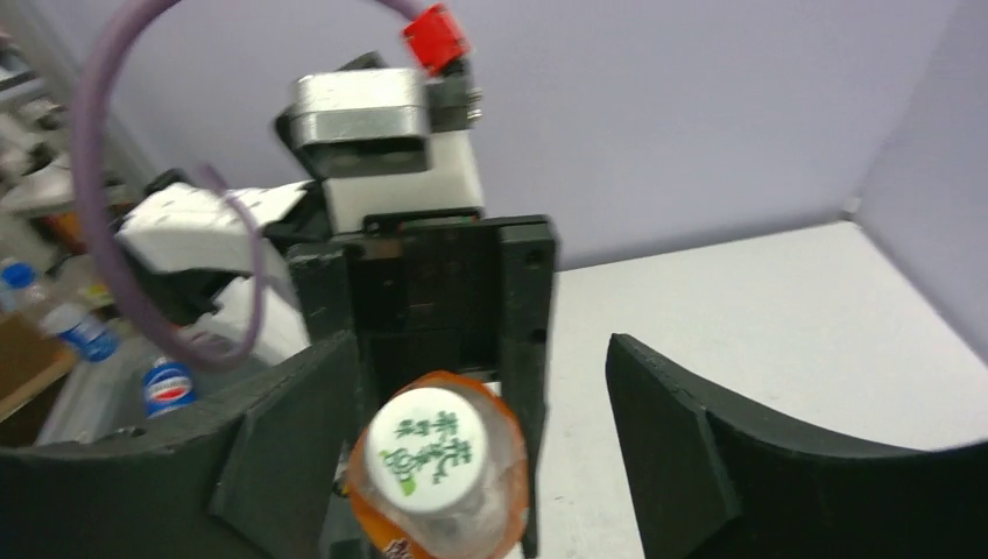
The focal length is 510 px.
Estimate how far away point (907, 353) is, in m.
0.679
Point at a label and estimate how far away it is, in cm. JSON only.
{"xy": [169, 395], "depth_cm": 71.5}
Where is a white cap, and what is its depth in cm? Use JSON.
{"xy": [427, 433], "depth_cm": 11.8}
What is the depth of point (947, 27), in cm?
62.9
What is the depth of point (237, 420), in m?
0.082
